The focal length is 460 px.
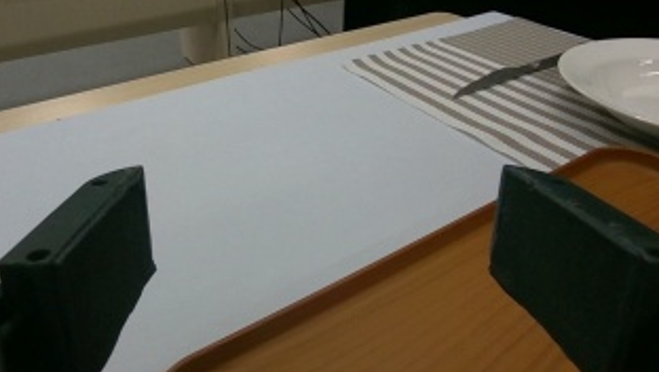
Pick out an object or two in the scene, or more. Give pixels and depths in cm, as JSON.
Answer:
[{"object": "tray", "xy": [472, 326], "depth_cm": 24.0}]

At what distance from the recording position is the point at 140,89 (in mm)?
468

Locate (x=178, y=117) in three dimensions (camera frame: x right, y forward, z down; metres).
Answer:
(-0.137, 0.401, -0.062)

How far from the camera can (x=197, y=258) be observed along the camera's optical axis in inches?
10.50

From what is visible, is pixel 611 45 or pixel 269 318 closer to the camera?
pixel 269 318

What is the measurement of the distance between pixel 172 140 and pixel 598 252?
34.4 centimetres

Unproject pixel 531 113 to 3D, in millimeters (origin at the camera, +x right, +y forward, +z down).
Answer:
(186, 440, -68)

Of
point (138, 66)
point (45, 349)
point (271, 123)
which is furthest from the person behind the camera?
point (138, 66)

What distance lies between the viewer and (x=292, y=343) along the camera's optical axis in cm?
22.4

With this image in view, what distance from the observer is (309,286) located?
257 millimetres

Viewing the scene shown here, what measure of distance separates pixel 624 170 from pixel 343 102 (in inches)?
9.04

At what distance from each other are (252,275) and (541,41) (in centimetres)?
53.0

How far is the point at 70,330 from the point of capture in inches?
2.58

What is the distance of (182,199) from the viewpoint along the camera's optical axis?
1.012ft

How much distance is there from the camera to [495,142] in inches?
15.66

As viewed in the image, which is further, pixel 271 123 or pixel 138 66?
pixel 138 66

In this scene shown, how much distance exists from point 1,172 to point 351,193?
0.860 ft

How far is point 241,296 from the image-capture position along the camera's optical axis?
247mm
